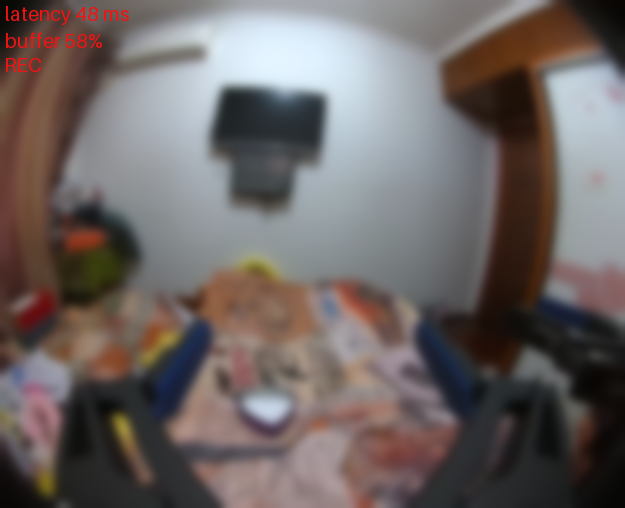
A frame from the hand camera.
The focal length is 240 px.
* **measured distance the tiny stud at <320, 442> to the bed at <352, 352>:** 289 millimetres
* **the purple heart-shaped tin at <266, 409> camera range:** 318 millimetres
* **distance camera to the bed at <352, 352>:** 525 millimetres
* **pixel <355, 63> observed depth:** 1437 millimetres
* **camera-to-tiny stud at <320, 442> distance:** 249 millimetres
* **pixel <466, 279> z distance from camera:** 1997 millimetres
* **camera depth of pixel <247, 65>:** 1323 millimetres
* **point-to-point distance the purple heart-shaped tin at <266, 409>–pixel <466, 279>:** 2297 millimetres
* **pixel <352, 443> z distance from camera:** 247 millimetres
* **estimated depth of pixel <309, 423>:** 296 millimetres
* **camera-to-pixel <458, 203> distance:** 1816 millimetres
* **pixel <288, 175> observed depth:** 1476 millimetres
